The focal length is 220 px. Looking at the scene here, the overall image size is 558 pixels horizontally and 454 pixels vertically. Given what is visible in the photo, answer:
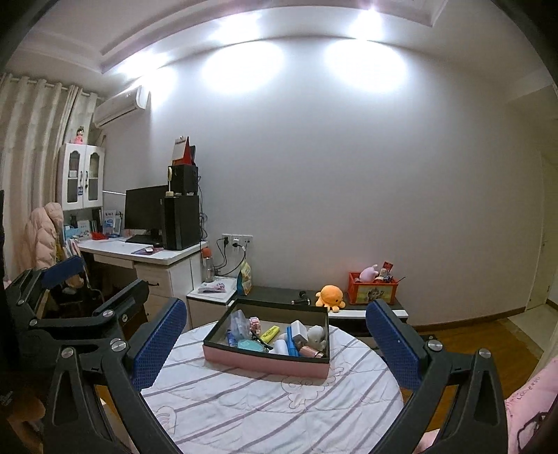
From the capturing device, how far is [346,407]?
29.1 centimetres

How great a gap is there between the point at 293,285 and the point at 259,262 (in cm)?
30.8

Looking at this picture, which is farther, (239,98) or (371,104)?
(239,98)

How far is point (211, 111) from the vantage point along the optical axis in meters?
1.480

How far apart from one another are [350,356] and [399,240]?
1.249 m

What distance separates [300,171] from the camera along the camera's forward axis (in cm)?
145.0

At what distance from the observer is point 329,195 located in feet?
4.740

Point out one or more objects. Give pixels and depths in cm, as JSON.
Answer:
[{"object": "round table", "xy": [244, 405], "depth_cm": 30.6}]

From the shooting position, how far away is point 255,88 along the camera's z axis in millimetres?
1391

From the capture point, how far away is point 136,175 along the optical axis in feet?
5.595

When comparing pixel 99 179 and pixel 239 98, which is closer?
pixel 239 98

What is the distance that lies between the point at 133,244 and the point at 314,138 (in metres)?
1.628

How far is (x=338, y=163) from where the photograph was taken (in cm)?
139.6

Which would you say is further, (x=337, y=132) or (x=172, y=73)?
(x=172, y=73)

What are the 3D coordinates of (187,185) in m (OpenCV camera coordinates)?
(-0.602, -0.370, 1.377)

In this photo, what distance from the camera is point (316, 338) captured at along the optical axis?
0.449 m

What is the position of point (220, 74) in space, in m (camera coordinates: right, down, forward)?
(-0.464, -1.416, 1.409)

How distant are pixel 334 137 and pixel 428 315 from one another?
167.1cm
